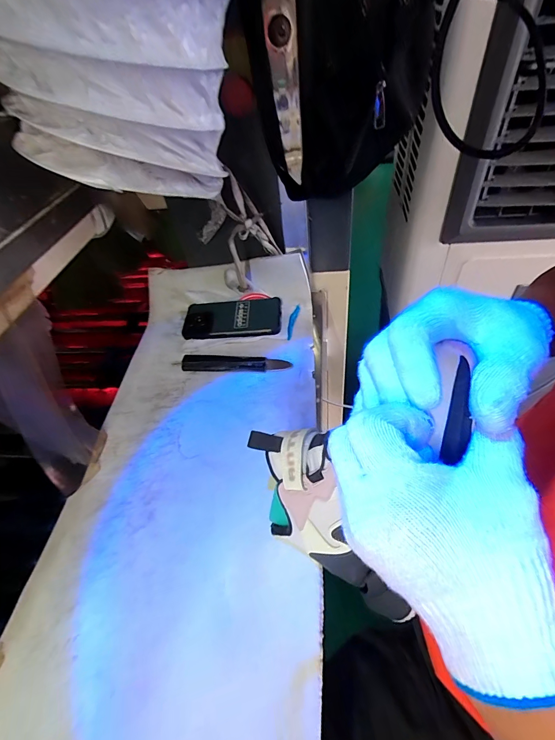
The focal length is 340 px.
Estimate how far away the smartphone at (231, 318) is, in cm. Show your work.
Edge pixels: (184, 322), (281, 316)
True size across the view ≈ 16.6 cm
Size in pixels = √((281 − 184)² + (322 − 316)²) = 97 px
Depth = focal length × true size ÷ size in pixels = 340 × 16.6 ÷ 97 = 58.2 cm
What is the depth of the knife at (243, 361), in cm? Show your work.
Edge pixels: (181, 363), (291, 363)
True size across the view ≈ 16.8 cm
Size in pixels = 291 − 181 = 110 px
Depth = focal length × true size ÷ size in pixels = 340 × 16.8 ÷ 110 = 51.9 cm
